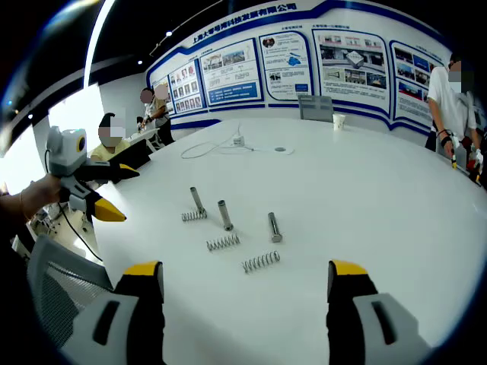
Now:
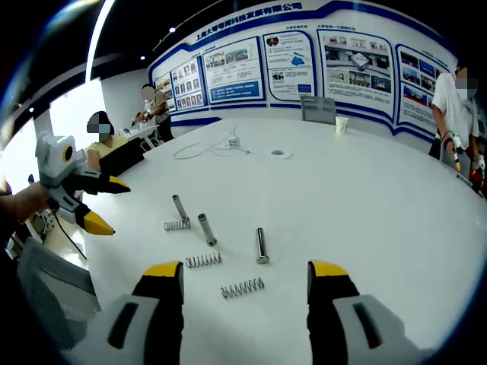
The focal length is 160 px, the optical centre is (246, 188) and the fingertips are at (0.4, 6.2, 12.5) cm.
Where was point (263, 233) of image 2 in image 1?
[274, 216]
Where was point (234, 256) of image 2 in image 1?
[250, 237]
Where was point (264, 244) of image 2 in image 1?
[276, 225]
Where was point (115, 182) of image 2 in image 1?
[126, 168]
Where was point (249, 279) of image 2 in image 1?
[266, 253]
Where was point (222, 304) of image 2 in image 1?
[243, 277]
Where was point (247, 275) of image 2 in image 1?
[264, 251]
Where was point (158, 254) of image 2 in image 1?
[177, 242]
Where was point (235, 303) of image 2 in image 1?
[254, 275]
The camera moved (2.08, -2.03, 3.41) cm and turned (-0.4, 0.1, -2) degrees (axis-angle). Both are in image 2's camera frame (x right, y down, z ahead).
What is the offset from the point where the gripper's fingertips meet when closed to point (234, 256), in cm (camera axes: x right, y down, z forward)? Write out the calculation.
Match in image 1: (250, 237)
Lens distortion: too large to triangulate
Depth by eye ≈ 21.5 cm
Right of the camera ≈ -1.7 cm
Down from the camera ≈ 9.9 cm
From the fingertips = (right, down, depth) − fingertips = (-1.7, 9.9, 21.5) − (0.4, 6.2, 12.5) = (-2.1, 3.7, 9.0) cm
Would the fingertips close on that exact spot? no
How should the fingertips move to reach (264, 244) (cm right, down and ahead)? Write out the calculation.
Match in image 1: (276, 225)
Lens distortion: too large to triangulate
Depth by eye ≈ 21.6 cm
Right of the camera ≈ 2.6 cm
Down from the camera ≈ 8.0 cm
From the fingertips = (right, down, depth) − fingertips = (2.6, 8.0, 21.6) − (0.4, 6.2, 12.5) = (2.2, 1.8, 9.1) cm
Would the fingertips close on that exact spot? no
